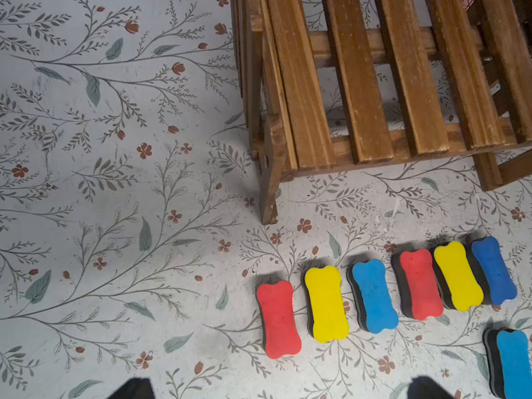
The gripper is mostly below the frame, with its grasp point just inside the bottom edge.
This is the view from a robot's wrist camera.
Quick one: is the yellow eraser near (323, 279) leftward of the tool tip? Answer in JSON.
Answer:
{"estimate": false}
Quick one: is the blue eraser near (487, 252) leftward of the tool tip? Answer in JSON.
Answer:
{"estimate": false}
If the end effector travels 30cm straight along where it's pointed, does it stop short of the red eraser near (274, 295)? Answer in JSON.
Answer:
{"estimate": false}
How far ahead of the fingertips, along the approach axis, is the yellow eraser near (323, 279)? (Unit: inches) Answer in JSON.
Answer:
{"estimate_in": 6.8}
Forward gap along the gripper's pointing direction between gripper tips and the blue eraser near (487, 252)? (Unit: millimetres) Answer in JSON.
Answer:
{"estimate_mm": 203}
